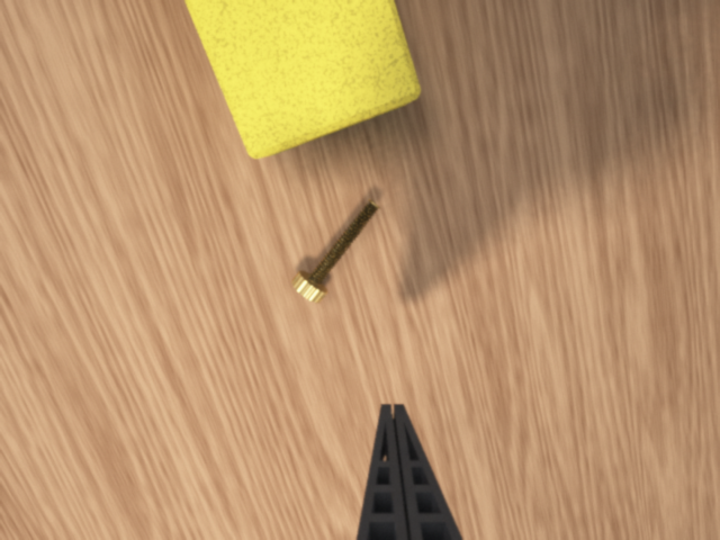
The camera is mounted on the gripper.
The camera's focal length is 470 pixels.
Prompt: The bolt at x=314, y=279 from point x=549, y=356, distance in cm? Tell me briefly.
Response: Around 11.1 cm, point to point.

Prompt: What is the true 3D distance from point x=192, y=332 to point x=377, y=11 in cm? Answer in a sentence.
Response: It comes to 14.2 cm.

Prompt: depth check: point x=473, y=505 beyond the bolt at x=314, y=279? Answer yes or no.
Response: yes

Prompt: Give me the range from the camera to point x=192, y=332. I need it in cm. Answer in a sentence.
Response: It's roughly 20.0 cm from the lens.

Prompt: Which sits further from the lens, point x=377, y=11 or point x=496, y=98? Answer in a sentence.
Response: It would be point x=496, y=98.

